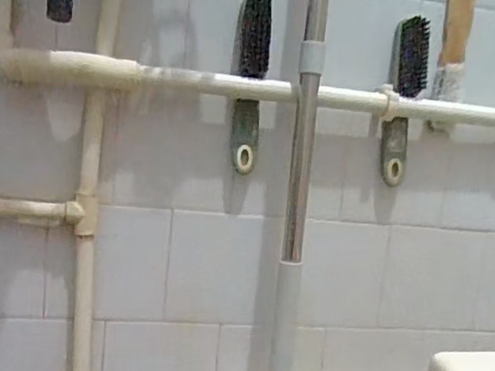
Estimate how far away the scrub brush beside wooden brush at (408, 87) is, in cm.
72.0
